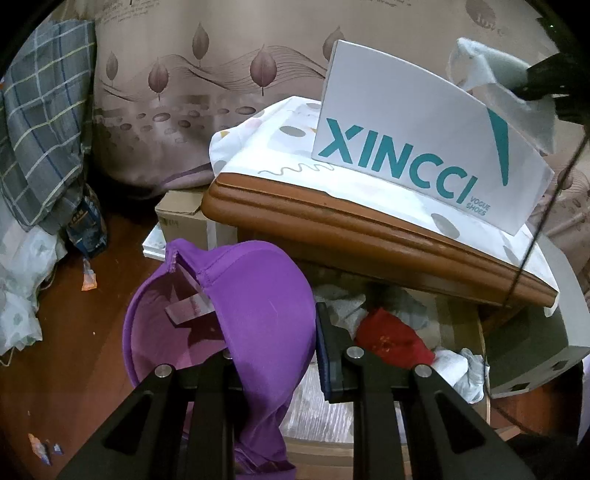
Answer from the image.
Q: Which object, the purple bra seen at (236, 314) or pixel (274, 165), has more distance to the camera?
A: pixel (274, 165)
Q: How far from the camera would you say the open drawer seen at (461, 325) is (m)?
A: 0.323 meters
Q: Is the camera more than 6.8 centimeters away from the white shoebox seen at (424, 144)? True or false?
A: true
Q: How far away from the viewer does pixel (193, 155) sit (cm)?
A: 51.5 centimeters
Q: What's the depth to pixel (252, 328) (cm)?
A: 8.3 centimeters
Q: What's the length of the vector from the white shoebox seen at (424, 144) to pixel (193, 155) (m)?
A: 0.544 meters
